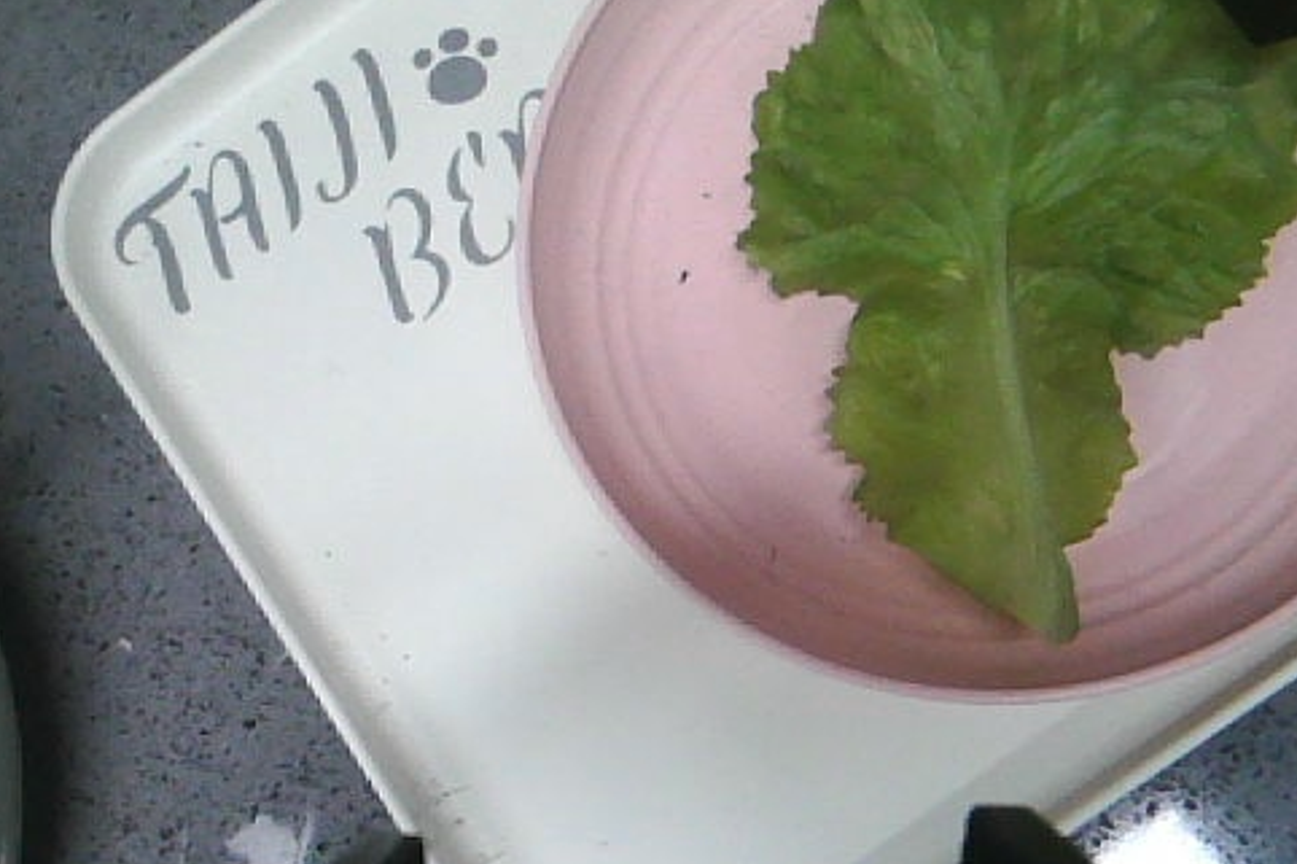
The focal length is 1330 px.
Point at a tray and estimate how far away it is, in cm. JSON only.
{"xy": [690, 830], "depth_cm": 29.3}
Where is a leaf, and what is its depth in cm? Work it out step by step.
Position in the image: (1042, 178)
Edges: (759, 96), (1193, 335)
Span in the image = sqrt((1193 - 759)^2 + (335 - 96)^2) = 495 px
Physical span ≈ 11.1 cm
Distance = focal length * physical span / span in the image = 1330 * 11.1 / 495 = 29.8 cm
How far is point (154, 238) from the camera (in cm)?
33.5
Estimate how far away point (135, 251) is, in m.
0.335
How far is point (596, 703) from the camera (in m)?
0.301
